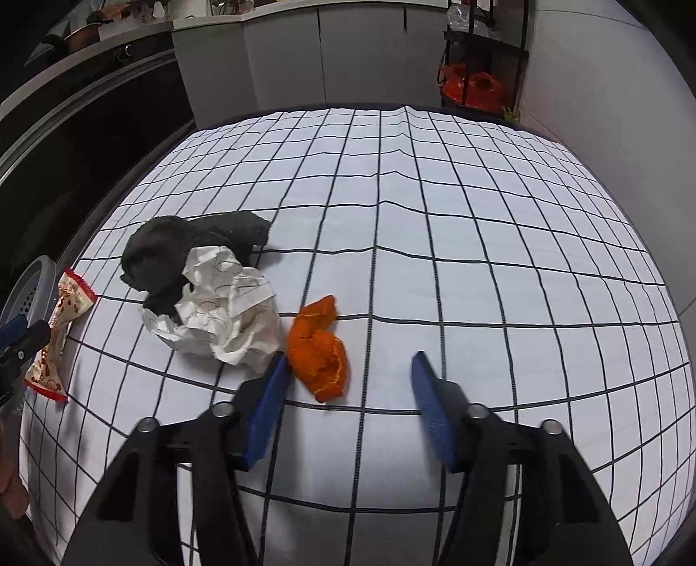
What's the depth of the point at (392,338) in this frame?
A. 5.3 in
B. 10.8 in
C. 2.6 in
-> A
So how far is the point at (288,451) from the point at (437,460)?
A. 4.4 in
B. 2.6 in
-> B
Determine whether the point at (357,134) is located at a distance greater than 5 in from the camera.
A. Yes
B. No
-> A
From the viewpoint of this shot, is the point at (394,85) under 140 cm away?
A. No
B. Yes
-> B
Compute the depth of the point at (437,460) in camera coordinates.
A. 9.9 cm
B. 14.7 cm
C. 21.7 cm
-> A
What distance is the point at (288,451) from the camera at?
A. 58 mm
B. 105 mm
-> B
